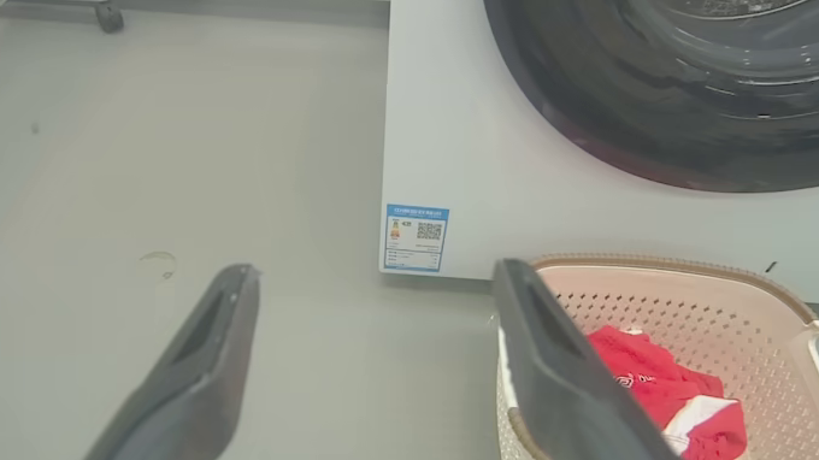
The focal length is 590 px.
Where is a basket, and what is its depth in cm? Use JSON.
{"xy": [737, 328], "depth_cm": 60.6}
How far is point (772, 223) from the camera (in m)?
0.61
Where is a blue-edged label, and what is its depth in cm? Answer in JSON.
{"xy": [416, 223], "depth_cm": 65.0}
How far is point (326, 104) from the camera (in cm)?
102.7
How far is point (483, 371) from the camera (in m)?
0.66
